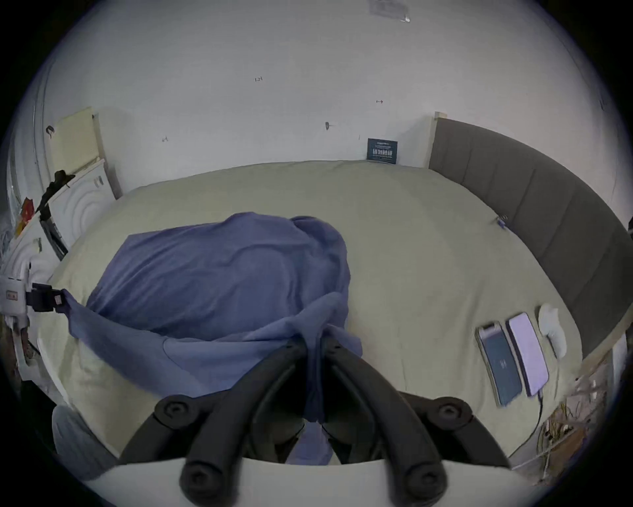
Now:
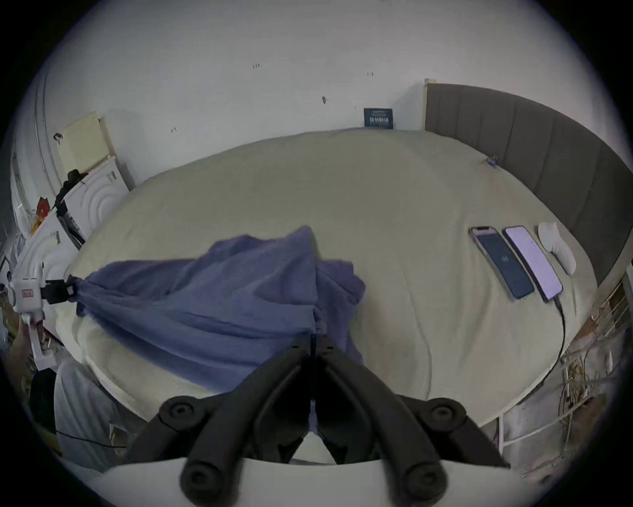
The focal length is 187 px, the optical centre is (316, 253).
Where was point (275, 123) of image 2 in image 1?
[272, 147]
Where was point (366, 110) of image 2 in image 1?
[370, 140]
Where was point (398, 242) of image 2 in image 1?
[403, 357]
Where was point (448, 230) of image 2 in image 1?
[455, 335]
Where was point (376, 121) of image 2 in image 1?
[380, 154]
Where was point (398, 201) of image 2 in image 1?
[408, 293]
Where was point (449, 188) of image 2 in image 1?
[461, 269]
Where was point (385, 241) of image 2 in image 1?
[390, 357]
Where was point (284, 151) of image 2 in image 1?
[279, 188]
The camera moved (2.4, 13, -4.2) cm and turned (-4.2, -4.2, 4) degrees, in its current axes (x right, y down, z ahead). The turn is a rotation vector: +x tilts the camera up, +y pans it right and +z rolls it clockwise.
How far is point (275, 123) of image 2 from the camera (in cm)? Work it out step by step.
Match in image 1: (272, 147)
Lens distortion: too large to triangulate
Estimated depth ≈ 90.2 cm
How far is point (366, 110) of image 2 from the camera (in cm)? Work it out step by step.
Match in image 1: (370, 140)
Lens distortion: too large to triangulate
Estimated depth ≈ 84.9 cm
